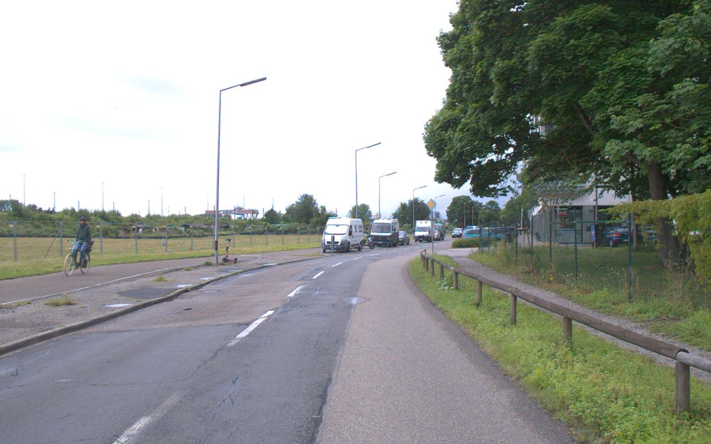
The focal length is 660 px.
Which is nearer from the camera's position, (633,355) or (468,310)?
(633,355)

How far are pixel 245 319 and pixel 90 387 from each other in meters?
4.84

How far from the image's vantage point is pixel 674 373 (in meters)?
6.51

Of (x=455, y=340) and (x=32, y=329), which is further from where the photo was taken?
(x=32, y=329)

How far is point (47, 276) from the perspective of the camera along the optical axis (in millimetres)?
22001

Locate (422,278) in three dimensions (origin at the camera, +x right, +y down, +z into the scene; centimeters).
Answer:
(190, 154, 1887)

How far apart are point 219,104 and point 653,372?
2935 centimetres

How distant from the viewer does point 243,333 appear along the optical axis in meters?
9.74

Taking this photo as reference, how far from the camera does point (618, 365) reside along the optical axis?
6607 millimetres

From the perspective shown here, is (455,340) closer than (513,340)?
No

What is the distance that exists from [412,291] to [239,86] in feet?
65.4

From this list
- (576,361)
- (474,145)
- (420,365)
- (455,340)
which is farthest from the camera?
(474,145)

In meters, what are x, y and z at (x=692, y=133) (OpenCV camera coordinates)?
(7.31, -1.82, 14.24)

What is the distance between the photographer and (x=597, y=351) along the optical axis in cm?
735

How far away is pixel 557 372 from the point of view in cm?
620

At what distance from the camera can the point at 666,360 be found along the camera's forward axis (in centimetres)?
738

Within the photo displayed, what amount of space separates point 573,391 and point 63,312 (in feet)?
36.6

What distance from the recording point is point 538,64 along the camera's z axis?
54.2ft

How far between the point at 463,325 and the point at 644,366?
12.8ft

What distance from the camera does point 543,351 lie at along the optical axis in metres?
7.18

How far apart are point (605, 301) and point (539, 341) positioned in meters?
5.19

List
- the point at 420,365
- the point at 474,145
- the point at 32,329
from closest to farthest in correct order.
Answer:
the point at 420,365 → the point at 32,329 → the point at 474,145

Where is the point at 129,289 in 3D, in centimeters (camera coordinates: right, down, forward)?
(-646, 184, 1891)
